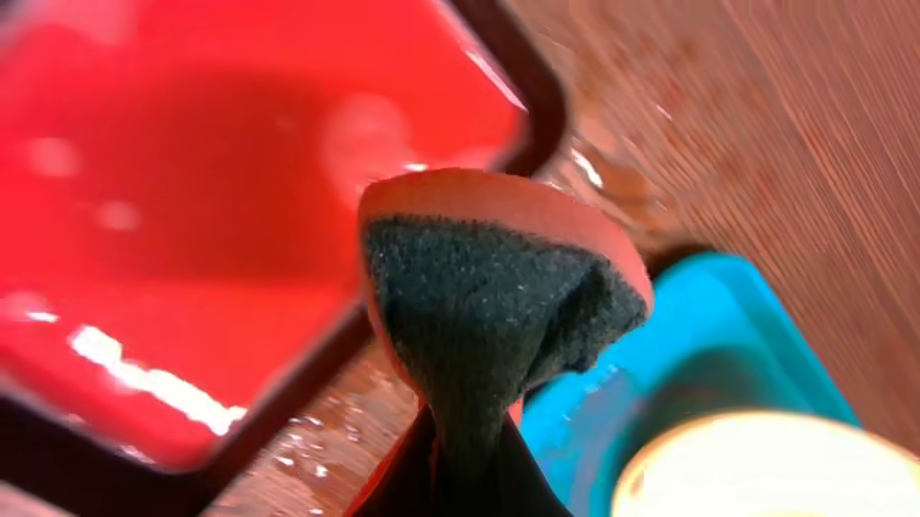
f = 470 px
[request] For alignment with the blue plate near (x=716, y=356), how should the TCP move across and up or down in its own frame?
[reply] 0.166m right, 0.117m down.
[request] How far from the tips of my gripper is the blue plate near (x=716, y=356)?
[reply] Approximately 0.266m.
